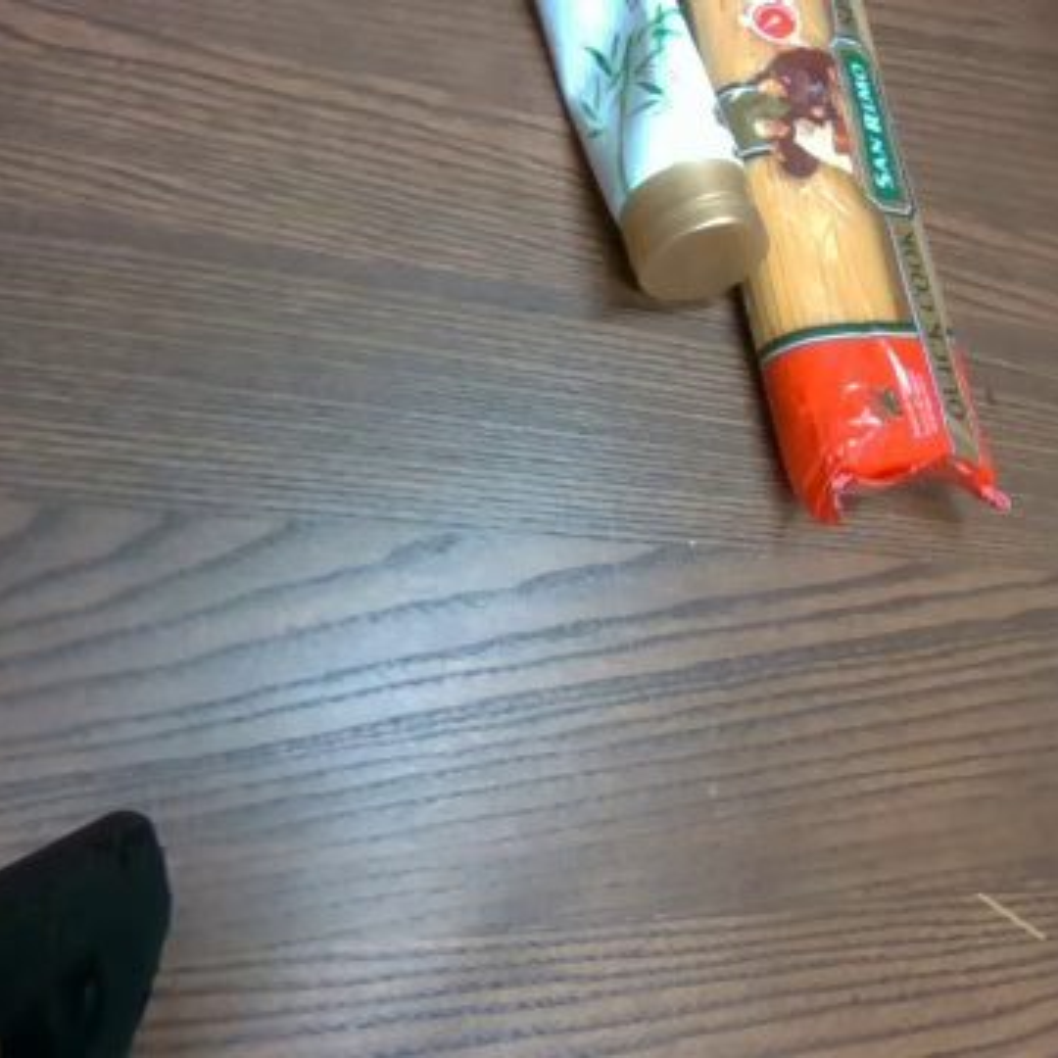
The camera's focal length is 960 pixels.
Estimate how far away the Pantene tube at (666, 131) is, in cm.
33.2
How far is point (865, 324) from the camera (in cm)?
34.2
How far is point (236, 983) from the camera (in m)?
0.25
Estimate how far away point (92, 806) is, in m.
0.25
